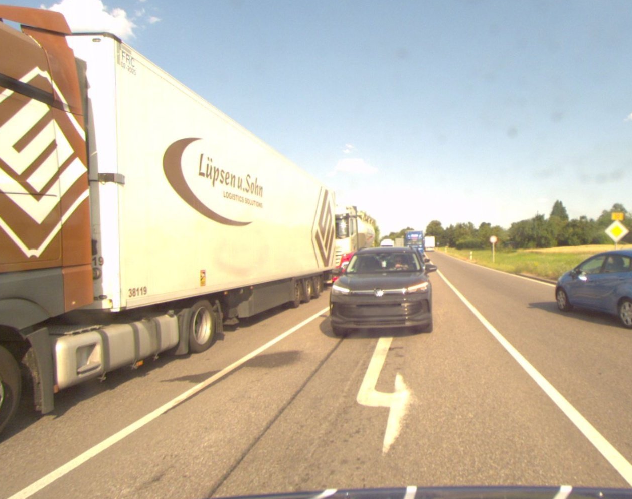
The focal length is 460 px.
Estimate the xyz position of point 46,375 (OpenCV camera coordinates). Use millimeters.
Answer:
(-2391, 1175, 4860)

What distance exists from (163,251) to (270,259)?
14.2 ft

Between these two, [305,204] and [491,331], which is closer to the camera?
[491,331]

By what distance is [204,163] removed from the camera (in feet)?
25.5

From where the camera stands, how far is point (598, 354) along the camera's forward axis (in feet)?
19.8

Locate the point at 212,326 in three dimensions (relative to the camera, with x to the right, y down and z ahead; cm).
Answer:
(-161, 131, 821)

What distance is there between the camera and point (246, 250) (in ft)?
30.8

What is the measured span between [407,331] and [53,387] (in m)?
4.66

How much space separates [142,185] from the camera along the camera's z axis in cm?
615

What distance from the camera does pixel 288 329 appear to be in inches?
403

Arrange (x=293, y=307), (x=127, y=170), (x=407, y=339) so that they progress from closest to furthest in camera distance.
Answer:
(x=127, y=170), (x=407, y=339), (x=293, y=307)

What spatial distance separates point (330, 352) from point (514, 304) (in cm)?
692

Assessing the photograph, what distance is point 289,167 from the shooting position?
1241 centimetres

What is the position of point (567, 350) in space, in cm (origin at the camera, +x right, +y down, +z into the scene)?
(394, 159, 643)

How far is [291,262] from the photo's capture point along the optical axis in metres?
12.4

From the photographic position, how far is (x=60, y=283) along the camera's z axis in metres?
4.98

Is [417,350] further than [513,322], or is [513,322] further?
[513,322]

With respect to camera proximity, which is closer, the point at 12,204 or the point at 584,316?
the point at 12,204

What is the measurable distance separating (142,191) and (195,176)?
1.42m

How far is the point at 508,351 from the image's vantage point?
22.0ft

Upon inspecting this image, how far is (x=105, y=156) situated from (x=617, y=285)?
316 inches

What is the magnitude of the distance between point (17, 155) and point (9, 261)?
92cm

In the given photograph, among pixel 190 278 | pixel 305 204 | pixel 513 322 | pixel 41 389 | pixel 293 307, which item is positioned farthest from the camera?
pixel 305 204
